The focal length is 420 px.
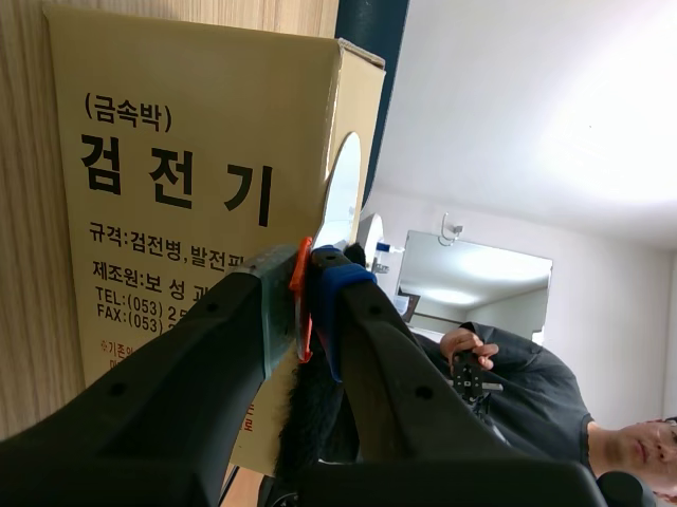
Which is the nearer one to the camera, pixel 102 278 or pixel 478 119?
pixel 102 278

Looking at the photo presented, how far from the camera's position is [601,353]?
7.614ft

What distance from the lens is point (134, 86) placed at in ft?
0.439

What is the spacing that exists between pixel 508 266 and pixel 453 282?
392mm

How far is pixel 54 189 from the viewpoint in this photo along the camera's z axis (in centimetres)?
15.2

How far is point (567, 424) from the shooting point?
975mm

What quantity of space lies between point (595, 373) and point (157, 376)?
2742 millimetres

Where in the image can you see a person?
(529, 391)

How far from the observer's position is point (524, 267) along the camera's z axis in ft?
8.554

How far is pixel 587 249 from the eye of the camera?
2461 mm

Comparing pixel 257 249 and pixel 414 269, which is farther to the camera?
pixel 414 269

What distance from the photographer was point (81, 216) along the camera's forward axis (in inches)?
6.14

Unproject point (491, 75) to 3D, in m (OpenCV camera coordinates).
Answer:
(0.523, -0.629, 1.470)

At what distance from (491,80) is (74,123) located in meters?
1.597

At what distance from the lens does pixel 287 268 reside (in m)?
0.099

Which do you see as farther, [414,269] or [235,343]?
[414,269]

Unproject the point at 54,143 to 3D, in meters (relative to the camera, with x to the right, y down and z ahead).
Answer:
(-0.105, -0.039, 0.148)
